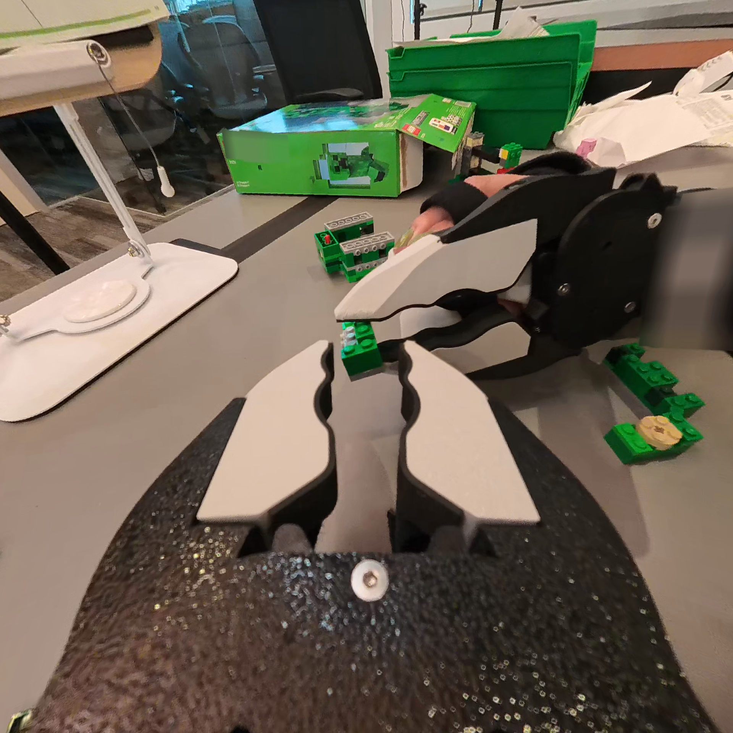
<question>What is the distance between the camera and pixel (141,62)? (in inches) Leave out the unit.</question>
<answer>9.8</answer>
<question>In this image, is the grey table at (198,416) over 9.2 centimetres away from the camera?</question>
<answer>yes</answer>
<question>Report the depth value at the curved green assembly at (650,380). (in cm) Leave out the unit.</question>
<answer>17.3</answer>
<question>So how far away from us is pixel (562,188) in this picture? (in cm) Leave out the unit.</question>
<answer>12.1</answer>
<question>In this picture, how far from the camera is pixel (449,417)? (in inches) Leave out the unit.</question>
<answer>3.5</answer>
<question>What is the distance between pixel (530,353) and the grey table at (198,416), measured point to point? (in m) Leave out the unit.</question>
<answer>0.208</answer>
